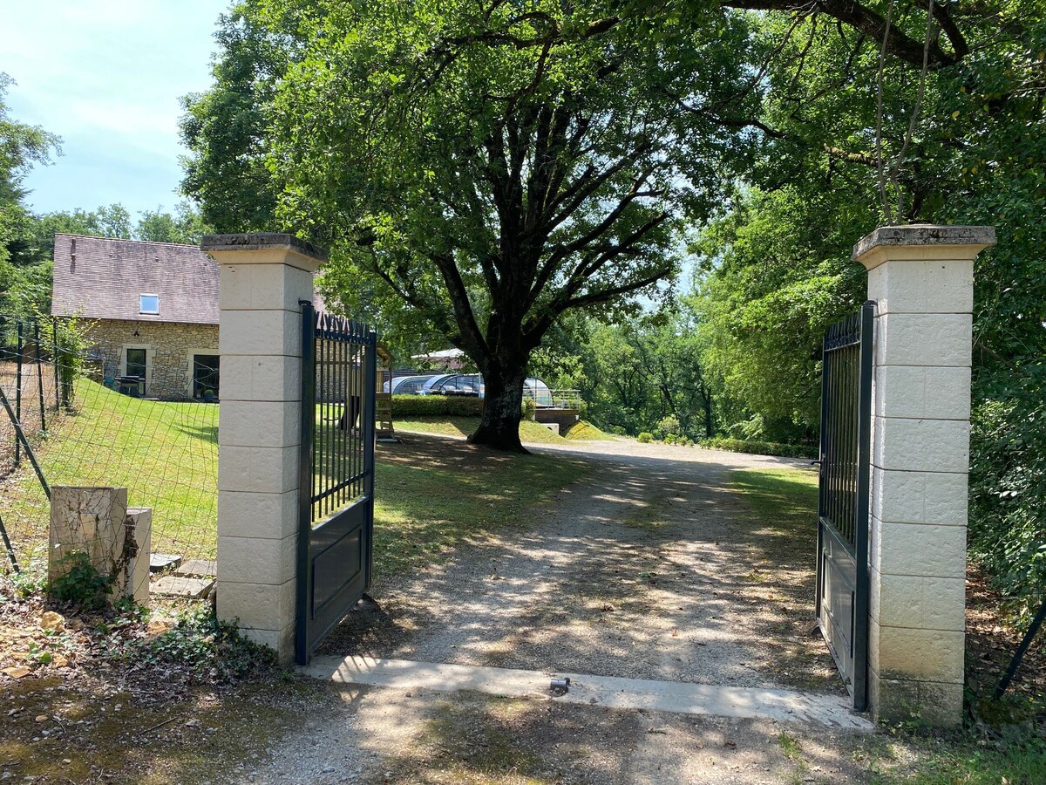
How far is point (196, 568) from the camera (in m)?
6.180
